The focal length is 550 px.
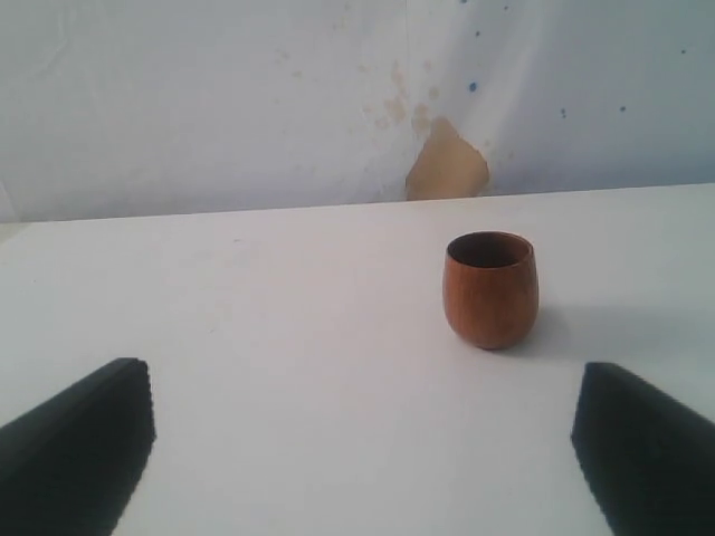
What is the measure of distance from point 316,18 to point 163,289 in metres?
0.37

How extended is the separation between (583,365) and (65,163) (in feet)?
2.36

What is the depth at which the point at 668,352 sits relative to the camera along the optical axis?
1.345 ft

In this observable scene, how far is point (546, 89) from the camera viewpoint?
694mm

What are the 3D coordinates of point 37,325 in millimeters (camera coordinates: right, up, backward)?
(-311, -80, -542)

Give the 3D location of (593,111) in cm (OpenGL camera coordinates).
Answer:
(30.1, 16.7, -70.1)

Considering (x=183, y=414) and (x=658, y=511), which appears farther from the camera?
(x=183, y=414)

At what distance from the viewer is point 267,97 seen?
0.72 meters

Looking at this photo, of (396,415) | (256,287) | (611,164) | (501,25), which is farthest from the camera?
(611,164)

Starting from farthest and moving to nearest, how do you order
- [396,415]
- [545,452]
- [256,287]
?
[256,287], [396,415], [545,452]

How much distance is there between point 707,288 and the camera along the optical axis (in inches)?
18.87

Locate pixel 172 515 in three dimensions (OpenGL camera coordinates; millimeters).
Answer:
(-108, -161, -328)

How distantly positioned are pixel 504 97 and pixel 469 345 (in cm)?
38.6

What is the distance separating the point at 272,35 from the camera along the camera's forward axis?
683 mm

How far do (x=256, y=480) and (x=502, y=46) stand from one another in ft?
1.85

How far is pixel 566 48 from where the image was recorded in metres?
0.67

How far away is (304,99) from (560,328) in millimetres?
439

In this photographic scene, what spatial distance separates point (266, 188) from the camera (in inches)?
30.74

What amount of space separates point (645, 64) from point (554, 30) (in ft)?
0.39

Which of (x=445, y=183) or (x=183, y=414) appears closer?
(x=183, y=414)

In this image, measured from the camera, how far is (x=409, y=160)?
2.457ft

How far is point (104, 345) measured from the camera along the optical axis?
0.50 meters

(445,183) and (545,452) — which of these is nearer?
(545,452)
